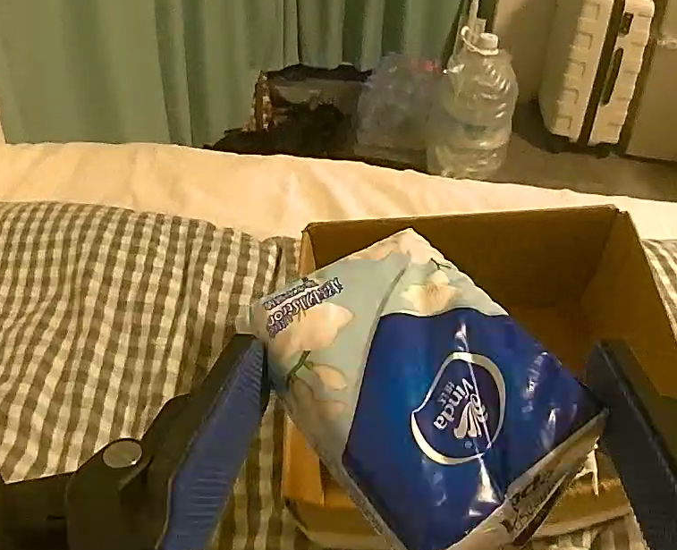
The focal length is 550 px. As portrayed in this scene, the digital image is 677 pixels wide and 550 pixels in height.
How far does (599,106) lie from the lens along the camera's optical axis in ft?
5.947

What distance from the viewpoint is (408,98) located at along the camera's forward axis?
1.881 m

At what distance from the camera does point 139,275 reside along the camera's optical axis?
46.3cm

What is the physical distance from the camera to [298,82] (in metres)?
2.138

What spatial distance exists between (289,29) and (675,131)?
160.6cm

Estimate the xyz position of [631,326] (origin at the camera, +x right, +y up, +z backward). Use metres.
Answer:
(0.194, -0.040, -0.332)

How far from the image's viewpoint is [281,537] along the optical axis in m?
0.329

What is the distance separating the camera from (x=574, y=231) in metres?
0.359

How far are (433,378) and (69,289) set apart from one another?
1.423 feet

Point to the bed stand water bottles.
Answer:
(475, 109)

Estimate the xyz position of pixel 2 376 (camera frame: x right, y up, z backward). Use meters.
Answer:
(-0.263, -0.086, -0.366)

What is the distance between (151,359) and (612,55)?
1.870 metres

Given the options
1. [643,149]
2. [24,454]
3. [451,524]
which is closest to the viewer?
[451,524]

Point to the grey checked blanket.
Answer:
(90, 306)

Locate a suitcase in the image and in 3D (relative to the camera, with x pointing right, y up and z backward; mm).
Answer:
(596, 65), at (911, 739, -1711)

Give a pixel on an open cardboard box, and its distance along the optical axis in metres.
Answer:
[537,251], 0.375 metres

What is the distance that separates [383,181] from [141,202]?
27.9 cm

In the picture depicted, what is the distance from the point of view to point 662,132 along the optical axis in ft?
6.116

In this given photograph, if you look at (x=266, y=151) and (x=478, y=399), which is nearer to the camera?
(x=478, y=399)

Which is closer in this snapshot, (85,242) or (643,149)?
(85,242)

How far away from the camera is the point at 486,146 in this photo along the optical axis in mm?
1715
